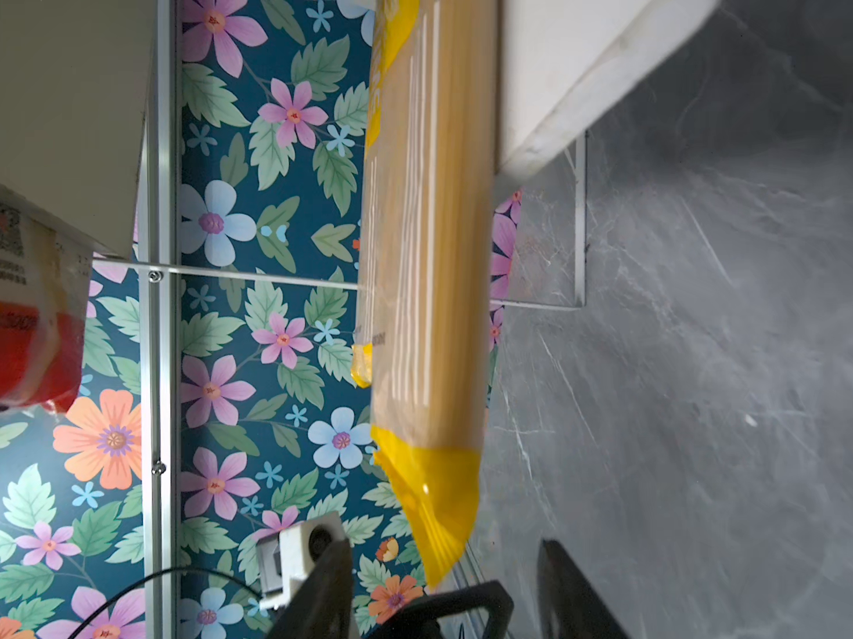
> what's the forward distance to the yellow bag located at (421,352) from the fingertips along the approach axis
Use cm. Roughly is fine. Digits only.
3
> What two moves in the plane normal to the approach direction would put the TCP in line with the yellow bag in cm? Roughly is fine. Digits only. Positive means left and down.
0, -4
